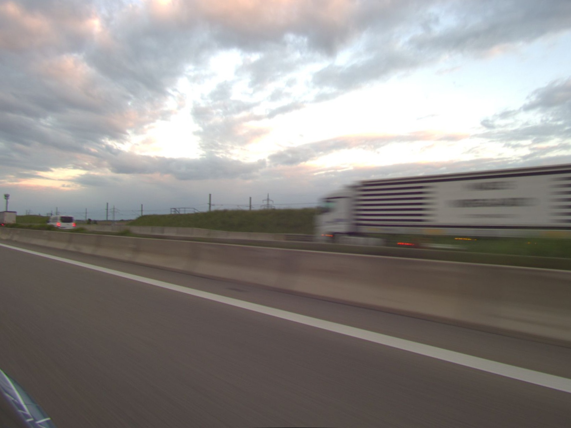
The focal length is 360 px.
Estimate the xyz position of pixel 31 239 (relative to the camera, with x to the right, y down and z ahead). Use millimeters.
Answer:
(-15166, 1473, 21808)

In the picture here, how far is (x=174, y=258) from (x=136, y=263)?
198cm

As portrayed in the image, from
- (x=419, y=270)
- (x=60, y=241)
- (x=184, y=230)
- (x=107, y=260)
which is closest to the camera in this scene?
(x=419, y=270)

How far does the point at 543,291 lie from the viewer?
165 inches

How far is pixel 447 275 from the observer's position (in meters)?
4.95

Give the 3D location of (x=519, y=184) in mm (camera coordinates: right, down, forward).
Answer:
(9780, -1190, 14598)

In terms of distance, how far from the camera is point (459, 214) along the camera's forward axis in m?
16.2

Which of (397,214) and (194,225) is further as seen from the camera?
(194,225)

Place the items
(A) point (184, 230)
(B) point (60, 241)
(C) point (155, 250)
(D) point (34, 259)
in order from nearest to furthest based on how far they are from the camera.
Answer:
(C) point (155, 250)
(D) point (34, 259)
(B) point (60, 241)
(A) point (184, 230)

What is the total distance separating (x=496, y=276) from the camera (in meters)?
4.55

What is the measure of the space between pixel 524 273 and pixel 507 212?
12397 mm

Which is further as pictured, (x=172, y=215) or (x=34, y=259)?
(x=172, y=215)

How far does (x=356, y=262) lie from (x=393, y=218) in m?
15.6

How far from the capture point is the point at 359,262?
6.00m

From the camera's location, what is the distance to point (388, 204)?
20.6 m

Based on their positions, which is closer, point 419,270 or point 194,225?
point 419,270

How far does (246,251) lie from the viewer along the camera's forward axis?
8.07m

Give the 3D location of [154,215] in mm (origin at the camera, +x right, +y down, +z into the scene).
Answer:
(-23286, 307, 64157)

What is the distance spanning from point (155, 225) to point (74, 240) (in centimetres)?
4377

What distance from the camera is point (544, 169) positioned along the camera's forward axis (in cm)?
1404

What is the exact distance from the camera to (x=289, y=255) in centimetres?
717

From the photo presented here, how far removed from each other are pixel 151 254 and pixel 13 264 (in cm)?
522

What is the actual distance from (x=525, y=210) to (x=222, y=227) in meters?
36.1
